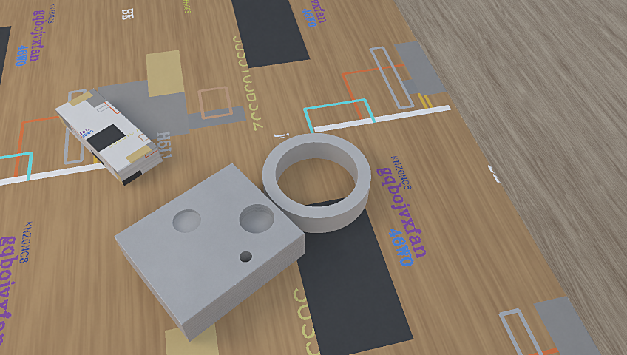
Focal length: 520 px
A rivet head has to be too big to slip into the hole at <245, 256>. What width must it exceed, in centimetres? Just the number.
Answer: 1.0
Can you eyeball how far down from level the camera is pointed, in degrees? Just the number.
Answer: 52
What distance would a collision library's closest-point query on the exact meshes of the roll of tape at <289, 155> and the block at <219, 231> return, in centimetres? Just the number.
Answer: 0.5
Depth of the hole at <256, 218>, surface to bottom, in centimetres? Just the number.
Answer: 1.1
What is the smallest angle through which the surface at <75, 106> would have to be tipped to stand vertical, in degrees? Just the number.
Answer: 90
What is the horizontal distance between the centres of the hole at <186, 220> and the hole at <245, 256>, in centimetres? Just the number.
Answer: 6.1
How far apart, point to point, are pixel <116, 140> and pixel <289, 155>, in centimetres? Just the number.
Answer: 16.7
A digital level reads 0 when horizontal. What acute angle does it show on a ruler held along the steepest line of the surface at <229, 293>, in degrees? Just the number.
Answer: 89
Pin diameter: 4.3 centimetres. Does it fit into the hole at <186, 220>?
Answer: no
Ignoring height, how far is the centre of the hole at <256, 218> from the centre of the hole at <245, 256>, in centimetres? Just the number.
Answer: 3.7
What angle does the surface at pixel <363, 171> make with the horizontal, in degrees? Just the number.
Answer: 0
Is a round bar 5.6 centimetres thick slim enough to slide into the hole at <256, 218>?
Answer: no
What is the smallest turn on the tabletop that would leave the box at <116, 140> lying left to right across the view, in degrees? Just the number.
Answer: 45
